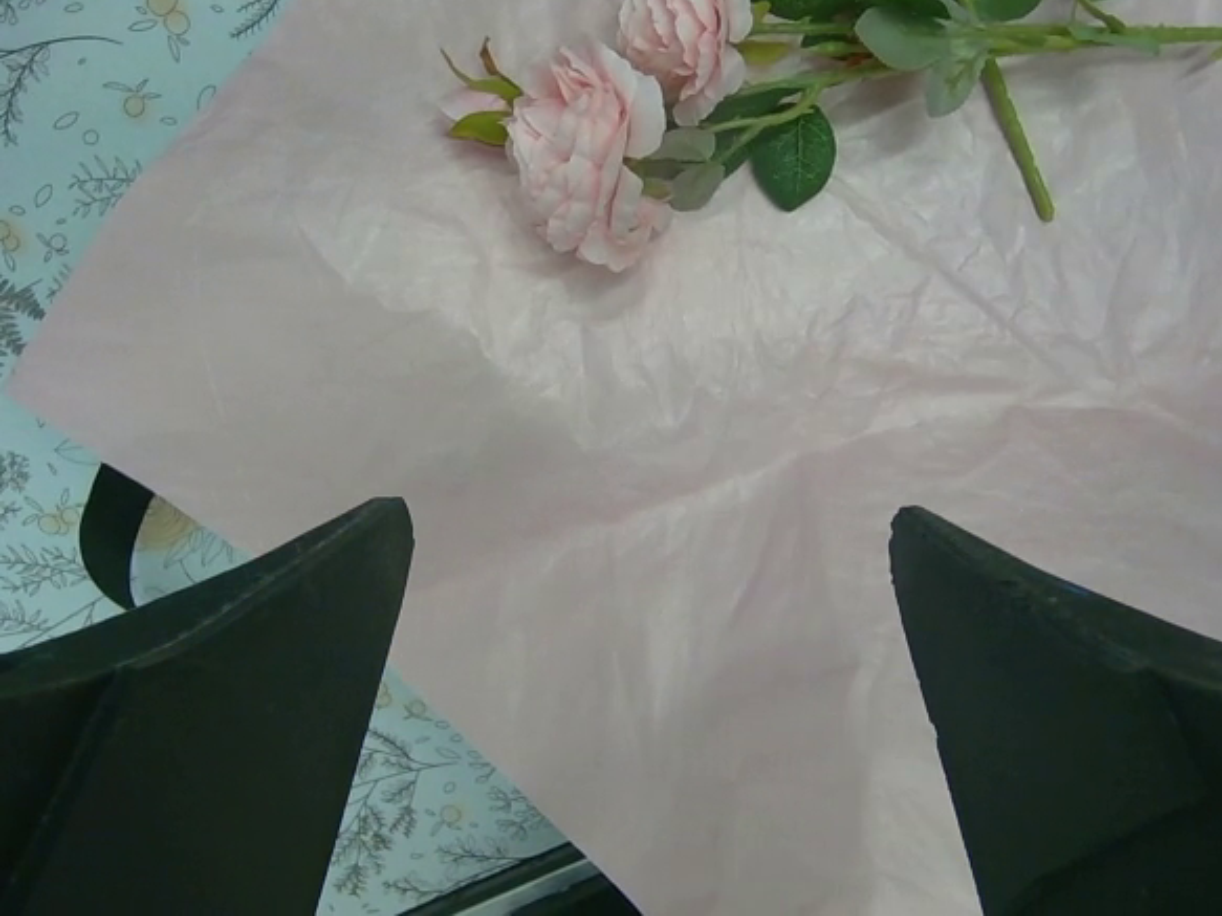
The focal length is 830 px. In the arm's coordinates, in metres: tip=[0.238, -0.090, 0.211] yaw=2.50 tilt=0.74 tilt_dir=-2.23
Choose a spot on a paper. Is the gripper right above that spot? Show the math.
Paper: pixel (655, 466)
Going straight down, the gripper lands at: (646, 400)
Offset right in the image ~ 0.003 m
Offset up in the image ~ -0.026 m
Image right, in the arm's axes = (cos(yaw), sin(yaw)) = (cos(2.50), sin(2.50)) = (-0.801, 0.598)
Image up, in the arm's axes = (-sin(yaw), cos(yaw)) = (-0.598, -0.801)
Move = offset right * image right + offset up * image up = 0.003 * (-0.801, 0.598) + (-0.026) * (-0.598, -0.801) = (0.013, 0.023) m
Target = tip + move = (0.238, -0.090) + (0.013, 0.023) = (0.251, -0.067) m
Length of the move = sqrt(0.013**2 + 0.023**2) = 0.026 m
Lined up (within 0.02 m)? 0.026 >= 0.02, so no
